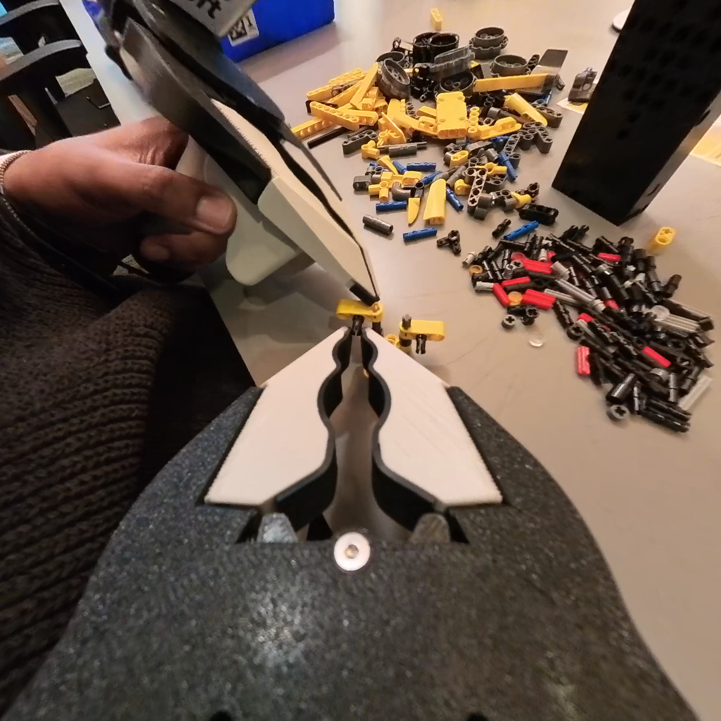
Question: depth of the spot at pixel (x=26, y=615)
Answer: 7.6 cm

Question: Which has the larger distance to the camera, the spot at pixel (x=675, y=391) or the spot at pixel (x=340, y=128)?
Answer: The spot at pixel (x=340, y=128)

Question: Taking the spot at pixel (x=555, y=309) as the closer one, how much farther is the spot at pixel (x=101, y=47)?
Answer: 32.8 cm

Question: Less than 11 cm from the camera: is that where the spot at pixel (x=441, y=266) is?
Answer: No

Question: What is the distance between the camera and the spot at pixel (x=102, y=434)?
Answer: 10.5 cm

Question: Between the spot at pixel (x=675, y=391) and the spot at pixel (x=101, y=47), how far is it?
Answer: 86.7 cm

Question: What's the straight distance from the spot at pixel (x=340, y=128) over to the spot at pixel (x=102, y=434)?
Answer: 31.6 cm

